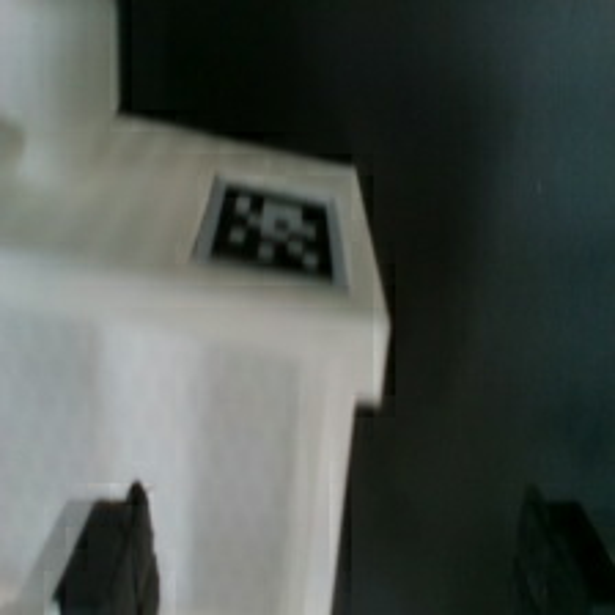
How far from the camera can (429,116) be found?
0.337 ft

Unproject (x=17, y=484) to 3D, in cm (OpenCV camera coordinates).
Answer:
(-8.2, 2.8, 12.0)

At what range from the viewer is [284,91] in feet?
0.330

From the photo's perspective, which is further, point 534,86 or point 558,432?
point 558,432

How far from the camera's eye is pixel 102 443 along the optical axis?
118 millimetres

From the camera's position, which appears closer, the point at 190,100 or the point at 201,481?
the point at 190,100

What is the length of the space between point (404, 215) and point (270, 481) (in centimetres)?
5.5

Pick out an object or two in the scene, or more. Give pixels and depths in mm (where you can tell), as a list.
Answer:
- tag (275,229)
- dark table (495,275): 113 mm

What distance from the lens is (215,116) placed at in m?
0.102

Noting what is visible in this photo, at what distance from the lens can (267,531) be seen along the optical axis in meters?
0.125

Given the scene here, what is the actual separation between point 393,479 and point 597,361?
0.191ft

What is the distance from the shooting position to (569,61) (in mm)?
100

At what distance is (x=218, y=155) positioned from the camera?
0.097 meters

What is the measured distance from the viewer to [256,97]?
10.1 centimetres

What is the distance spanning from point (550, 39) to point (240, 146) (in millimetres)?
73

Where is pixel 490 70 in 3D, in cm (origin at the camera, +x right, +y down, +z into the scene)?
(4.1, -3.0, 10.0)
